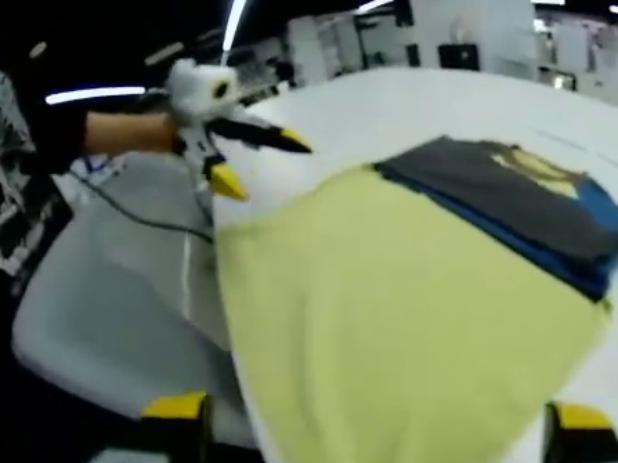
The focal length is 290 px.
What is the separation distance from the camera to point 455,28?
6.697 ft

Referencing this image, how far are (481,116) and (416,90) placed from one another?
41.5 cm

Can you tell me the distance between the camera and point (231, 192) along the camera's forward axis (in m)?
0.277

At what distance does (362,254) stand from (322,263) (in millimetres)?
38

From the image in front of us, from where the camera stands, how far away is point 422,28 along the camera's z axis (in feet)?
8.126

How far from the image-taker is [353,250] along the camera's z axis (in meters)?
0.269

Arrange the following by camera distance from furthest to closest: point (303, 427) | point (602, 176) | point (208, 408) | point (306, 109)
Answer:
point (306, 109), point (602, 176), point (303, 427), point (208, 408)

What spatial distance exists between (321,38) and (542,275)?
6310 mm

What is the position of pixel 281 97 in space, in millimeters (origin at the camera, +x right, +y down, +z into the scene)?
(-196, -794, 1595)

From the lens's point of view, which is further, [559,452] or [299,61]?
[299,61]

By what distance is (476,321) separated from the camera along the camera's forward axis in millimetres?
167

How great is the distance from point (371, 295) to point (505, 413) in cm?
13.3

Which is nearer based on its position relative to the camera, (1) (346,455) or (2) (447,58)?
(1) (346,455)

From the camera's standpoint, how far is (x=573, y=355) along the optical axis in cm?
11.3

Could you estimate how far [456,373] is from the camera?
0.470 feet

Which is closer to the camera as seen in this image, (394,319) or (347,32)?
(394,319)

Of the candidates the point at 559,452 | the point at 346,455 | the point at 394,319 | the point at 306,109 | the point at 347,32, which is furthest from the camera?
the point at 347,32

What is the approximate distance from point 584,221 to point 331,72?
20.134 feet

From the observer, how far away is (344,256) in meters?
0.267

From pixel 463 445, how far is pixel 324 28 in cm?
643.4

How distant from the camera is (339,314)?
0.214m

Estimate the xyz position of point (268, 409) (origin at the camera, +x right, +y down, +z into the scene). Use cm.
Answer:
(-3.2, 11.6, 16.6)

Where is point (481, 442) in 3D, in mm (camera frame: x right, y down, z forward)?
(87, 113, 103)
